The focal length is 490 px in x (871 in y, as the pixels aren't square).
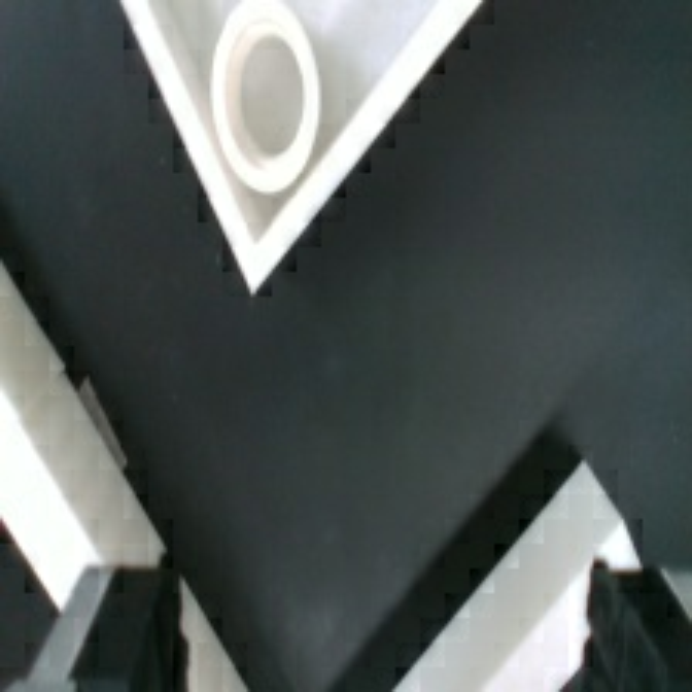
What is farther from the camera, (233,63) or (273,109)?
(273,109)

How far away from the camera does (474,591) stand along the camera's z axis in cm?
21.3

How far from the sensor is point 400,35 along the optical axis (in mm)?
173

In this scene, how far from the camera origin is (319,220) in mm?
185

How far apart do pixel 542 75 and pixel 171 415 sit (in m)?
0.159

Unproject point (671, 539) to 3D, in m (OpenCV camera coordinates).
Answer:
(0.141, 0.049, 0.214)

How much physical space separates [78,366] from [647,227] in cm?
22.3

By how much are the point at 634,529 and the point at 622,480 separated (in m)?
0.016

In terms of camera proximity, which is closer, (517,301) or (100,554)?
(100,554)

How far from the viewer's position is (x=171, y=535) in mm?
202

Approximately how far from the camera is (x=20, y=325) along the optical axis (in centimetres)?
17.7

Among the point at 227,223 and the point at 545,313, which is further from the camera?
the point at 545,313

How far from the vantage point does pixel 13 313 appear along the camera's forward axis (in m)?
0.177

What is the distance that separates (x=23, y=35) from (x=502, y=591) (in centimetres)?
21.3

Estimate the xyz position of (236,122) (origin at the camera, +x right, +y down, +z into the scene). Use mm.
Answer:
(-38, -41, 161)

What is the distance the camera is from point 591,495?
7.57 inches

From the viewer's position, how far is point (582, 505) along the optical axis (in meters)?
0.193
